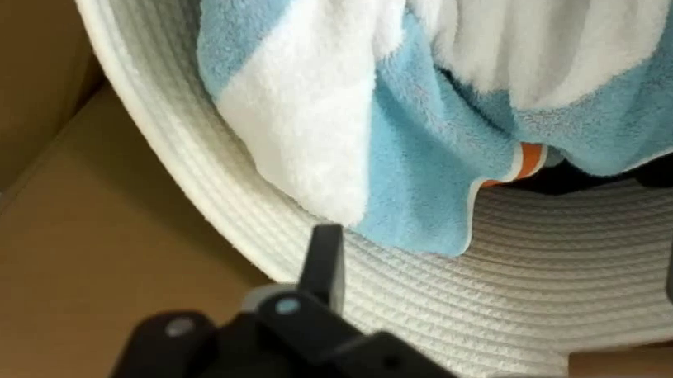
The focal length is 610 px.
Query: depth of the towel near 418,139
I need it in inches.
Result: 13.2 inches
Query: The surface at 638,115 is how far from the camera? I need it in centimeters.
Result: 30.2 centimeters
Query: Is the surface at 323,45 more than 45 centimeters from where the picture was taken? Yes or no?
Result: no
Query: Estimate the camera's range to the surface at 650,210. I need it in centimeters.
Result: 42.2 centimeters
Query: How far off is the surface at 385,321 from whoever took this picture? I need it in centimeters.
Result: 36.1 centimeters
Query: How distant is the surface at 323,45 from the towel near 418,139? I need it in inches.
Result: 4.2 inches
